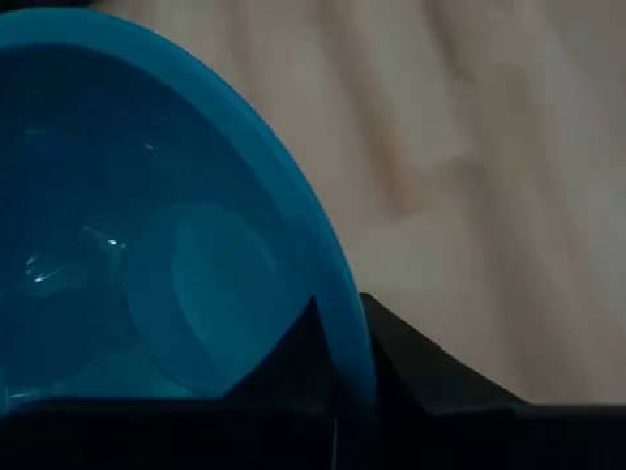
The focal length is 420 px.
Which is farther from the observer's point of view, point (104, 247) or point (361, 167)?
point (361, 167)

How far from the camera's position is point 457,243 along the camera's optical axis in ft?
0.86

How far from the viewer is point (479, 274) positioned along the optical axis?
10.04 inches

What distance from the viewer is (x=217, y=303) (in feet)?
0.50

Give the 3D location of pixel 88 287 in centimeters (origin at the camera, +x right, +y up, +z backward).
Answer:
(-9.3, -2.2, -17.0)

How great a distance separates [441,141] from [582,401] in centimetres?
16.9

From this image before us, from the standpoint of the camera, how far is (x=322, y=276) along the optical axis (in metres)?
0.09

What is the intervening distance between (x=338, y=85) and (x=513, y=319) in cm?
20.1

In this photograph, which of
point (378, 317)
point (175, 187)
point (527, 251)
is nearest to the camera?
point (378, 317)

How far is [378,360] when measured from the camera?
0.248 feet

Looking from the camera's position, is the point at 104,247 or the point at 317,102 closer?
the point at 104,247

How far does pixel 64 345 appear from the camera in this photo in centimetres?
16.7

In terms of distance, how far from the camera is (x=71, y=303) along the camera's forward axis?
0.17 metres

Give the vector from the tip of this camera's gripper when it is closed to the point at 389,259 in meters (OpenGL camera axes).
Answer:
(0.043, 0.003, -0.166)

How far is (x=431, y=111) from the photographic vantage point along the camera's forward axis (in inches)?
11.42

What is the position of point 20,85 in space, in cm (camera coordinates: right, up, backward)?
(-8.6, 4.4, -12.0)

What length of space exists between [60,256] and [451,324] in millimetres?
208

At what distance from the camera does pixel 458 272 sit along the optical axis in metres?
0.26

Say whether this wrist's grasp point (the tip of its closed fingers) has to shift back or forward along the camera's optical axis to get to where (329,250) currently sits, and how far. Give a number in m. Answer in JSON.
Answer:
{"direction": "back", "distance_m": 0.025}

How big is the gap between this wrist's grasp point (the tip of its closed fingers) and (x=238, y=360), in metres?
0.06

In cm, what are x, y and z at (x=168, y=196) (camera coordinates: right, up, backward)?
(-5.2, 1.4, -15.0)

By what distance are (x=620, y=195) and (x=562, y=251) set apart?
44 mm

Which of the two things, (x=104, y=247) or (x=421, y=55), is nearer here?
(x=104, y=247)

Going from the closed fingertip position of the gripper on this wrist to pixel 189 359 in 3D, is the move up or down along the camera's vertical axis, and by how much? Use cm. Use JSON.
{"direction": "down", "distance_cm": 2.9}

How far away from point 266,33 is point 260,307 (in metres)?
0.29

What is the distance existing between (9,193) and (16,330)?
5.6 centimetres

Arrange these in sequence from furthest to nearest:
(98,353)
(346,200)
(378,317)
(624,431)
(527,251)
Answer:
(346,200) > (527,251) > (98,353) > (378,317) > (624,431)
